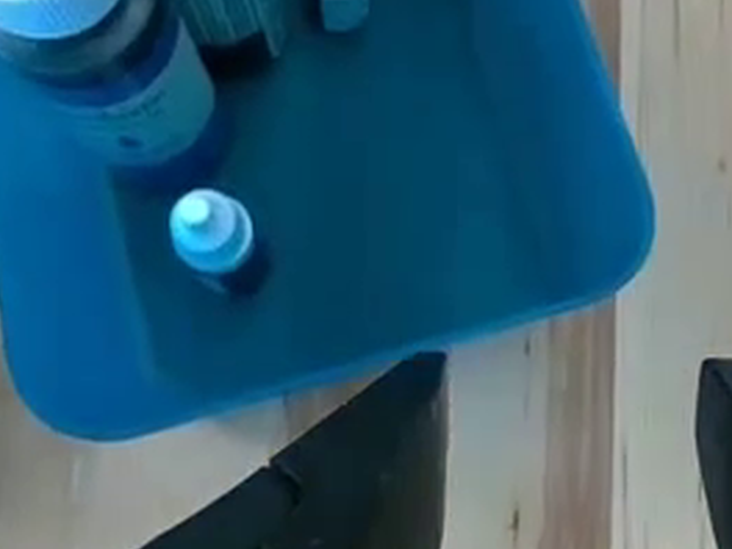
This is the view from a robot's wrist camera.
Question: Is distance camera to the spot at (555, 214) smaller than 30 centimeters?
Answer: yes

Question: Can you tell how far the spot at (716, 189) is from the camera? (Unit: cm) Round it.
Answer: 25 centimeters

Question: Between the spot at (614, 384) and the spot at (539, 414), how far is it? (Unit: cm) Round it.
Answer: 2 centimeters

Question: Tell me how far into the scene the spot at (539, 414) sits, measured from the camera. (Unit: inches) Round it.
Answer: 9 inches

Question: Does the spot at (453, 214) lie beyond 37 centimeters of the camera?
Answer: no

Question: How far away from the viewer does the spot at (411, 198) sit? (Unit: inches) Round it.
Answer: 10 inches

